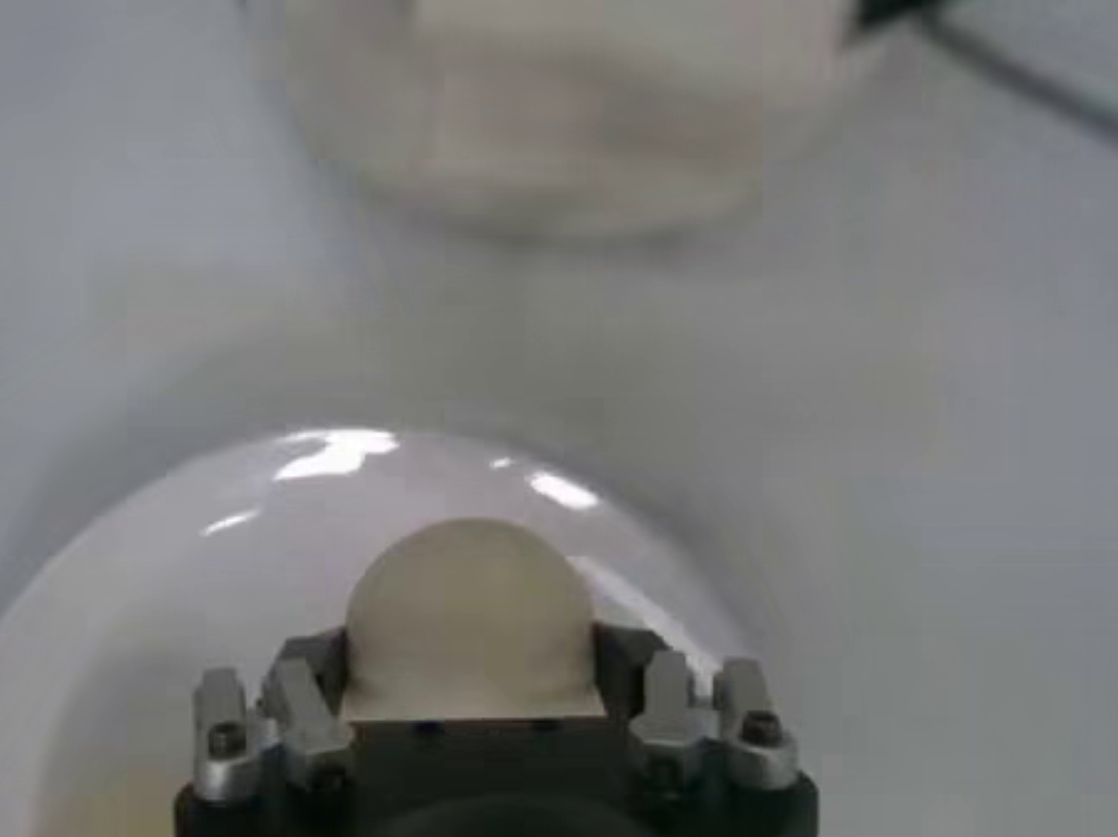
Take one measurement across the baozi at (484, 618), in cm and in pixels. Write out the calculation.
Physical size ≈ 6.9 cm
Opposite edges: (347, 624), (595, 614)
Apparent size = sqrt((595 - 347)^2 + (624 - 614)^2) = 248 px
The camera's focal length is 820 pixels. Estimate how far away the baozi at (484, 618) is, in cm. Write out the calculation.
Distance from the camera = focal length * physical size / apparent size = 820 * 6.9 / 248 = 22.8 cm
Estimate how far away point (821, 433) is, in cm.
34.4
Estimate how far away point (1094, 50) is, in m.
0.375
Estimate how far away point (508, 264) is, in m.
0.345
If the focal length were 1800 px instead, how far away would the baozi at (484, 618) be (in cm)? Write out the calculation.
Distance from the camera = focal length * physical size / apparent size = 1800 * 6.9 / 248 = 50.1 cm
